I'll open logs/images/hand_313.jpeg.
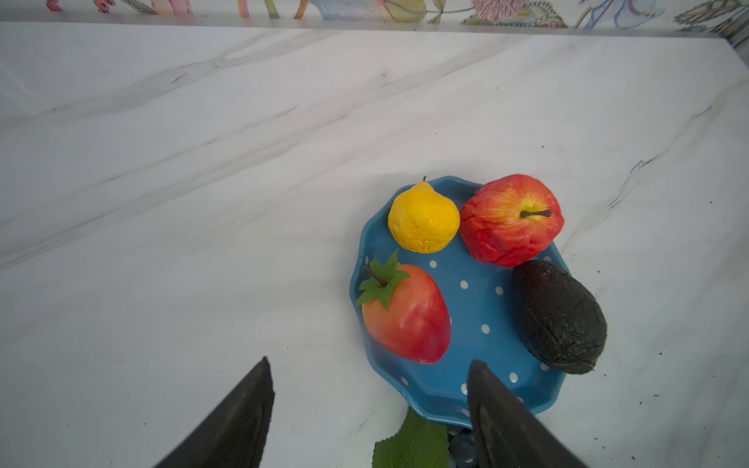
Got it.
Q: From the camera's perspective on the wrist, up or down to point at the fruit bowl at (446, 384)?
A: down
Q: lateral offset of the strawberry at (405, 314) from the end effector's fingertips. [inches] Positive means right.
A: +0.9
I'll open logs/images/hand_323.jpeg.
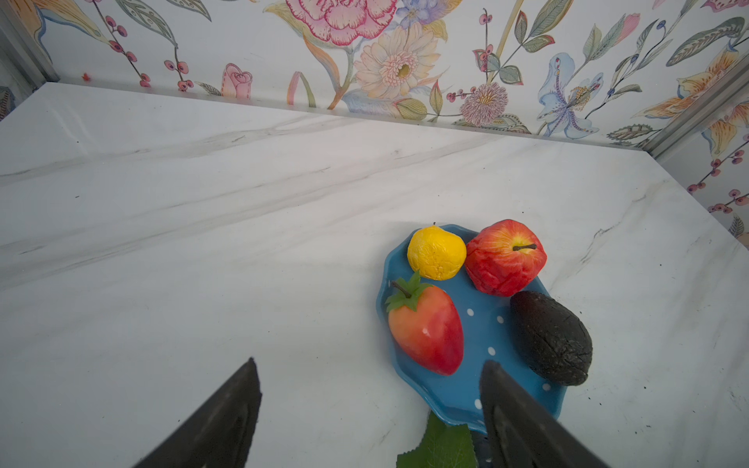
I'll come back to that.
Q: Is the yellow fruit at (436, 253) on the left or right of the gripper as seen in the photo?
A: right
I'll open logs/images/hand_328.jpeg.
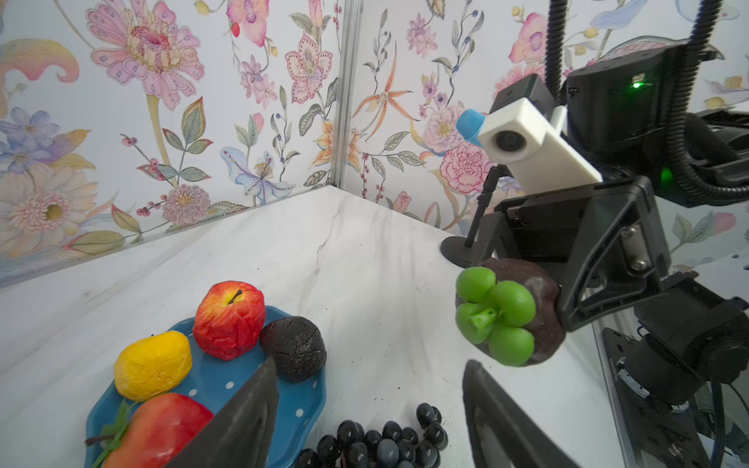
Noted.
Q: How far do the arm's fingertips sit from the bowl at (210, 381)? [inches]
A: 10.1
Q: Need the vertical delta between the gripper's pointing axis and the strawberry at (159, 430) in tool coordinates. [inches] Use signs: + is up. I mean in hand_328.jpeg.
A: -4.6
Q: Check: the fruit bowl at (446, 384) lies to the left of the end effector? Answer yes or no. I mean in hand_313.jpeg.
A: no
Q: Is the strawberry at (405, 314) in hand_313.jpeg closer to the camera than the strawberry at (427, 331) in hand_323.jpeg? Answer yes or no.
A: yes
